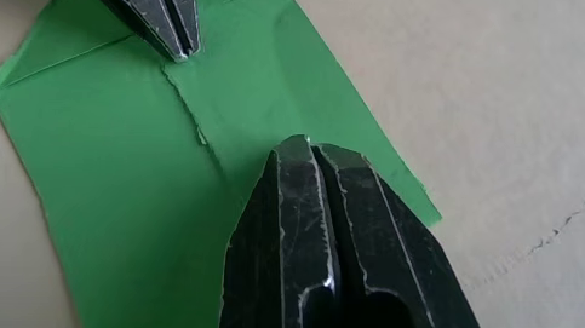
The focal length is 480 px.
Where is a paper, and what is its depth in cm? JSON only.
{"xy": [144, 149], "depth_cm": 10.4}
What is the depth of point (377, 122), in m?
0.110
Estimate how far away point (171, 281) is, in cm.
8.9
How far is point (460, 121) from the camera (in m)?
0.111
